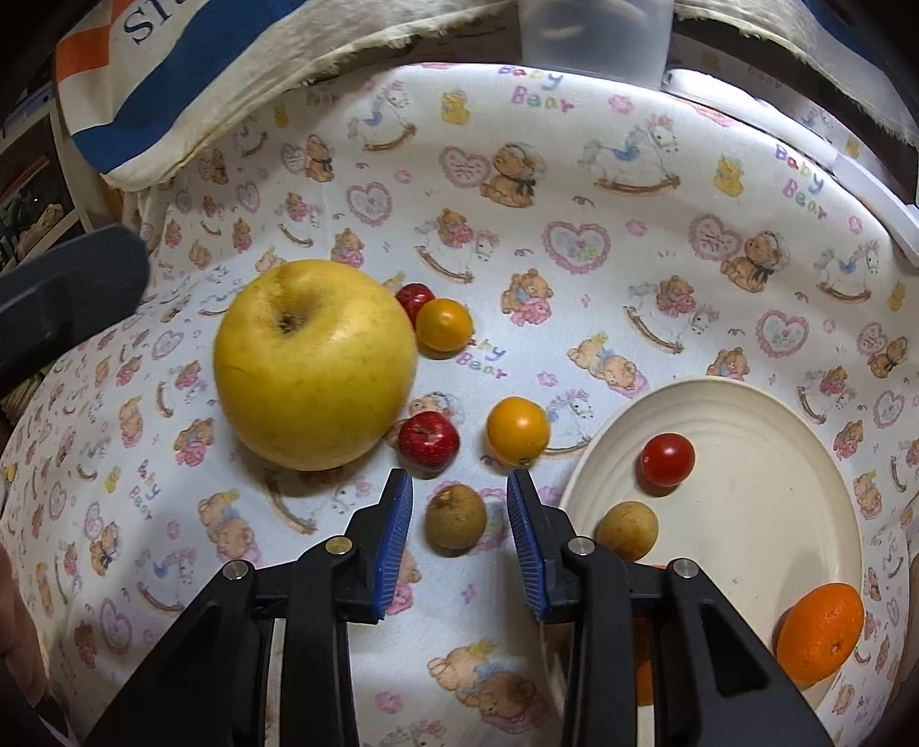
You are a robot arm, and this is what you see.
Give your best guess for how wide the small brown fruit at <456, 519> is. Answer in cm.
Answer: Close to 2.2 cm.
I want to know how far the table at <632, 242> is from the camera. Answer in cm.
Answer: 15.3 cm or so.
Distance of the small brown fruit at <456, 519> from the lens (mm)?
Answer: 119 mm.
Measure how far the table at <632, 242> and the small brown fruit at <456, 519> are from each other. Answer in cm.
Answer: approx 15.3 cm
